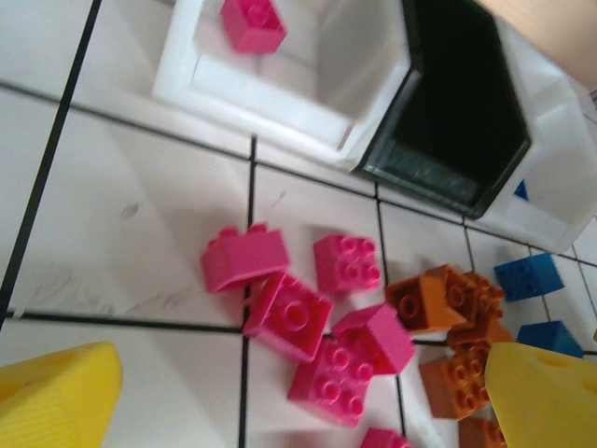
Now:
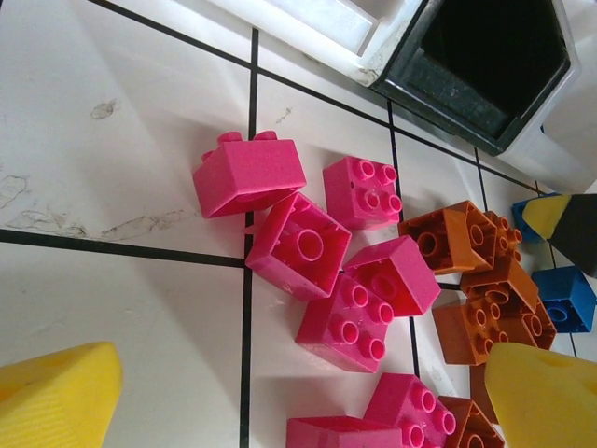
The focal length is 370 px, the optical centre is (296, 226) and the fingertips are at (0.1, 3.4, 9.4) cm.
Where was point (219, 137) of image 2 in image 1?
[220, 231]
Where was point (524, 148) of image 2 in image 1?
[501, 212]
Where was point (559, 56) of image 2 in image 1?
[521, 135]
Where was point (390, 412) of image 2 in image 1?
out of view
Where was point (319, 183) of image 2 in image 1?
[309, 256]
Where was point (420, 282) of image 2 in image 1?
[396, 344]
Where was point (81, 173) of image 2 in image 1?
[112, 263]
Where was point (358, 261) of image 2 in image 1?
[343, 325]
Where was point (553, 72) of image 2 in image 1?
[517, 148]
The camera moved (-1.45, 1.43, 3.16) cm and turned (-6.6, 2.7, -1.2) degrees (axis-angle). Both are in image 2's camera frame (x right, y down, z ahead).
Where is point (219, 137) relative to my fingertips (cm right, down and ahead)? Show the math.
Match in image 1: (220, 231)
Lens distortion: small
With the camera's turn undone = (220, 231) rotated by (6.6, -2.7, 1.2) degrees = (202, 186)
Parallax in y = 186 − 137 = 49 px
Pixels from centre = 186 − 226 = -40 px
Depth = (focal length × move down − pixels from centre × move ahead) / parallax = (370 × 1.43 − (-40) × 3.16) / 49 = (529.1 − (-126.4)) / 49 = 655.5 / 49 = 13.4 cm
Right of the camera = (x − centre x) × depth / focal length = (219 − 296) × 13.4 / 370 = -2.8 cm
Down from the camera = (y − centre y) × depth / focal length = (137 − 226) × 13.4 / 370 = -3.2 cm
Offset = (right, down, depth) − fingertips = (-2.8, -3.2, 13.4) − (0.1, 3.4, 9.4) = (-2.9, -6.6, 4.0) cm
Would closing now pinch that exact spot? no
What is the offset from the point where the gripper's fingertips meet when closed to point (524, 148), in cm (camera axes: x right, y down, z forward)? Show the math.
Match in image 1: (501, 212)
Lens distortion: small
With the camera's turn undone = (501, 212) rotated by (6.6, -2.7, 1.2) degrees = (481, 174)
Parallax in x = 481 − 524 = -43 px
Pixels from centre = 481 − 296 = 185 px
Depth = (focal length × move right − pixels from centre × move ahead) / parallax = (370 × (-1.45) − 185 × 3.16) / (-43) = (-536.5 − 584.6) / (-43) = -1121.1 / (-43) = 26.1 cm
Right of the camera ≈ 16.3 cm
Down from the camera ≈ -5.5 cm
Offset = (right, down, depth) − fingertips = (16.3, -5.5, 26.1) − (0.1, 3.4, 9.4) = (16.2, -8.9, 16.7) cm
Would closing now pinch that exact spot? no
